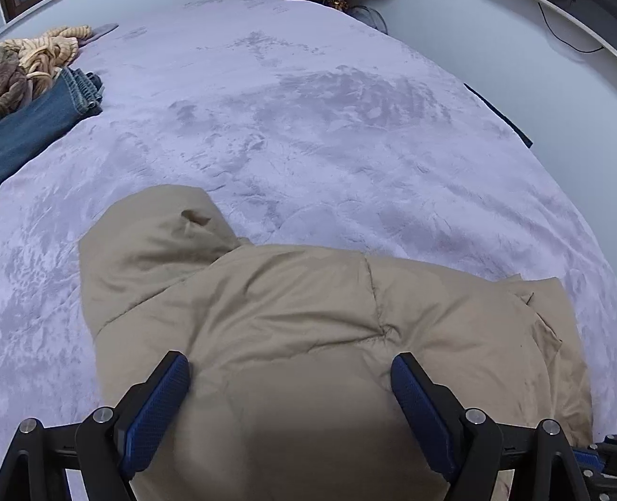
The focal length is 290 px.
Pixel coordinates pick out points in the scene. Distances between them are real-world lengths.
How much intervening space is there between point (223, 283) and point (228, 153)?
24.6cm

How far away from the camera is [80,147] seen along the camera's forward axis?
34.0 centimetres

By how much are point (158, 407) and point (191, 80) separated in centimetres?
56.7

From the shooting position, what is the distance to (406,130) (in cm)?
38.4

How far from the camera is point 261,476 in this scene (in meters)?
0.09

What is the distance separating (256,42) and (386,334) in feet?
2.38

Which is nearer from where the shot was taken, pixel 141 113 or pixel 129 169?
pixel 129 169

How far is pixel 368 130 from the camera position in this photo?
0.38 metres

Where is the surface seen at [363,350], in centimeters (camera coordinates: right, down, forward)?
(2.4, 4.3, 12.1)

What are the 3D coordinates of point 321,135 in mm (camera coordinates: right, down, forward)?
(19, -150, 364)

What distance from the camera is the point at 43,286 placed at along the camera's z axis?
21.8 centimetres

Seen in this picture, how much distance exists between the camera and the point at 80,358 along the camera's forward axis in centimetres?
18.8

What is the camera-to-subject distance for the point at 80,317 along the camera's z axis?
8.22 inches

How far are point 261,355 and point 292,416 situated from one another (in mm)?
28

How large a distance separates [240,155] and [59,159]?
31.3cm

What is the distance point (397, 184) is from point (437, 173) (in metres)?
0.07

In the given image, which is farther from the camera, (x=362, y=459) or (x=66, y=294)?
(x=66, y=294)

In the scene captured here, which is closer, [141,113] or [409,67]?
[141,113]

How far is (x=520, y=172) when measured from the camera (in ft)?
1.19

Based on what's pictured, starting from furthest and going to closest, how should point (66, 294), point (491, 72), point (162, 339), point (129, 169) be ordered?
point (491, 72)
point (129, 169)
point (66, 294)
point (162, 339)

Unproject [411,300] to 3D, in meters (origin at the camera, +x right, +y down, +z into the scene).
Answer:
(0.050, 0.023, 0.136)

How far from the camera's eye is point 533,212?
0.32 m

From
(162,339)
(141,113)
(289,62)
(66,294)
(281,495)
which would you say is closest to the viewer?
(281,495)
